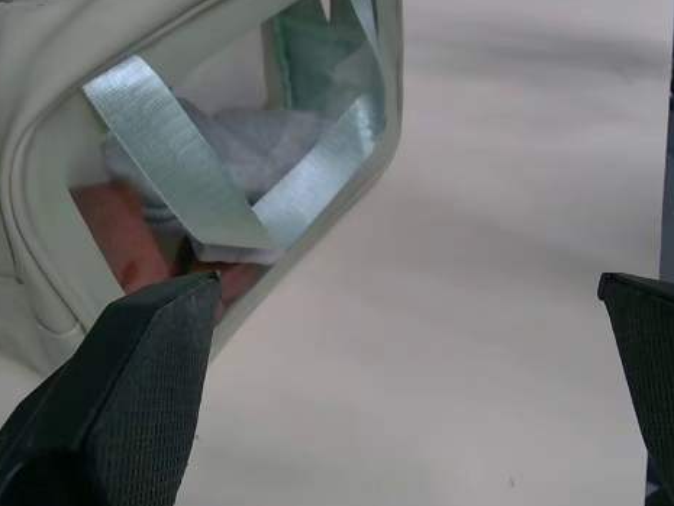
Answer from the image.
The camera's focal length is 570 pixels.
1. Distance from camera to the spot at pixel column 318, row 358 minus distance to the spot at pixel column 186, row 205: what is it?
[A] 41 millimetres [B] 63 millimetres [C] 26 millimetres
[B]
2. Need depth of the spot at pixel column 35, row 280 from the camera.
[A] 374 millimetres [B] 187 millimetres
[B]
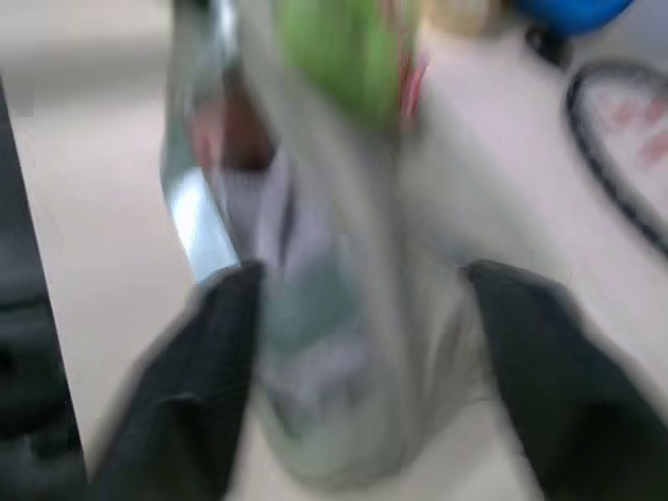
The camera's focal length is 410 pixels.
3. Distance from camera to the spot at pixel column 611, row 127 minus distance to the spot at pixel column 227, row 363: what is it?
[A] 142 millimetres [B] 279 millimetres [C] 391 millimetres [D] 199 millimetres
[C]
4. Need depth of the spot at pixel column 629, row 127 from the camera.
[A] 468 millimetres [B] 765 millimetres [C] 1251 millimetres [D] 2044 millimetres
[A]
